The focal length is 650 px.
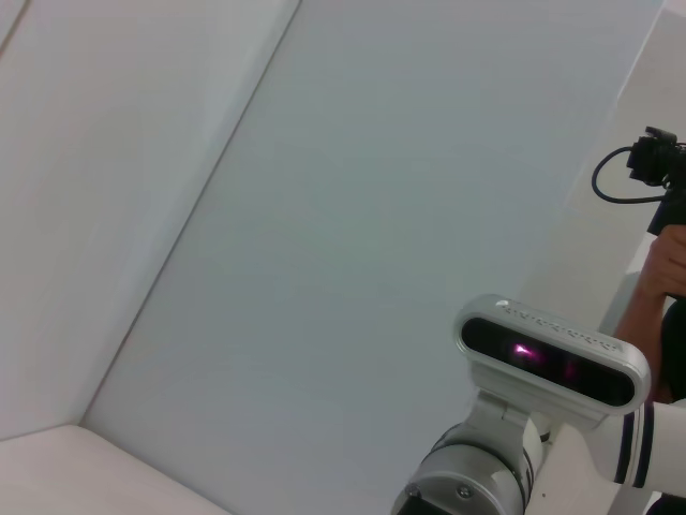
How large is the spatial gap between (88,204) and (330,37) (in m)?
0.34

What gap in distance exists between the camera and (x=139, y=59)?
1.812ft

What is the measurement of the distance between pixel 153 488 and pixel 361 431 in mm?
230

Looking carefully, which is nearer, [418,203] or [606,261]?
[418,203]

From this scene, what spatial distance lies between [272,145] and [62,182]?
0.891ft

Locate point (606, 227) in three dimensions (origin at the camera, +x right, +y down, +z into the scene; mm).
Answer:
(608, -73, 1481)

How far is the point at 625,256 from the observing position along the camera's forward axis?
1.47m

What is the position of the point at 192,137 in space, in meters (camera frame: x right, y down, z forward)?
(-0.153, -0.131, 0.699)

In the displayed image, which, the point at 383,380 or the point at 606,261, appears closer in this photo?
the point at 383,380

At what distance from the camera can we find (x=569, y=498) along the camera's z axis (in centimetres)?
149.2

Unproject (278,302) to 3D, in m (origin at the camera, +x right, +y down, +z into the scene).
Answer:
(-0.066, 0.048, 0.745)

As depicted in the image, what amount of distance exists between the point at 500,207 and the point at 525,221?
3.1 centimetres

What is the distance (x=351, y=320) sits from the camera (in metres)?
0.73

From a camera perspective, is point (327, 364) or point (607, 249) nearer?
point (327, 364)

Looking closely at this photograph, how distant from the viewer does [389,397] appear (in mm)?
721

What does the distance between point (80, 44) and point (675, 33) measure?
1521 mm

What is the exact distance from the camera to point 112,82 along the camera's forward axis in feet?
1.75

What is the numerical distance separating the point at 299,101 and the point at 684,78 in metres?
1.21

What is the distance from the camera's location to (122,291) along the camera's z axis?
2.374 feet

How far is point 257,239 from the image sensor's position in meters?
0.75

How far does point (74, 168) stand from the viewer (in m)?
0.55
